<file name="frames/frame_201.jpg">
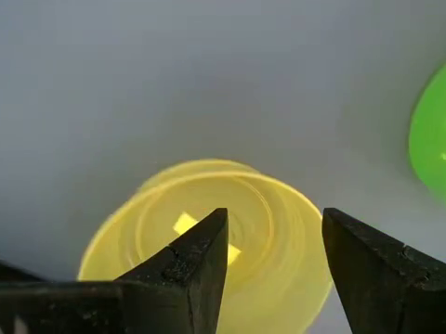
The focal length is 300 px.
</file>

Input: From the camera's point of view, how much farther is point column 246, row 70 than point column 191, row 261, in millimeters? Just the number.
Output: 83
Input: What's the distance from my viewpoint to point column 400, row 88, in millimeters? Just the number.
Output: 169
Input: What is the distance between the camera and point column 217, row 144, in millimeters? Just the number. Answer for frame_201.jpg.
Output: 162
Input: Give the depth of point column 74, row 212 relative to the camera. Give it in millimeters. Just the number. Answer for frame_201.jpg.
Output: 160
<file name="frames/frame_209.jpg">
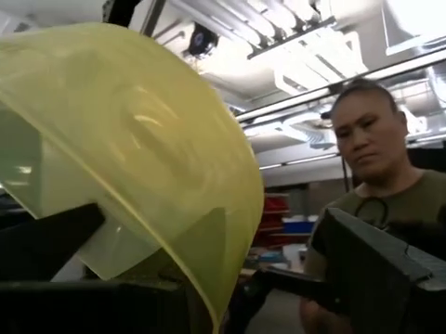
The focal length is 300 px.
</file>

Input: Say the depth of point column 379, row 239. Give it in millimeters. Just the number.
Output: 75
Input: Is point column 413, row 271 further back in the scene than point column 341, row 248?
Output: nope
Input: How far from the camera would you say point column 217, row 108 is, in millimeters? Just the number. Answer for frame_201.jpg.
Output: 155
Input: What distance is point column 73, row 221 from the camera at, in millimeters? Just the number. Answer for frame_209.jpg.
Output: 158
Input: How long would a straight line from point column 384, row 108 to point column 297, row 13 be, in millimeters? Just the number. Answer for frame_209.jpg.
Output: 676
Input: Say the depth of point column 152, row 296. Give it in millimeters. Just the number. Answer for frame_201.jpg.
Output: 44
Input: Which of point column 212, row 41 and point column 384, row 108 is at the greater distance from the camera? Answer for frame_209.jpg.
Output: point column 212, row 41
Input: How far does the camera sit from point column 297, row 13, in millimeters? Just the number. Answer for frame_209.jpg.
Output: 1113
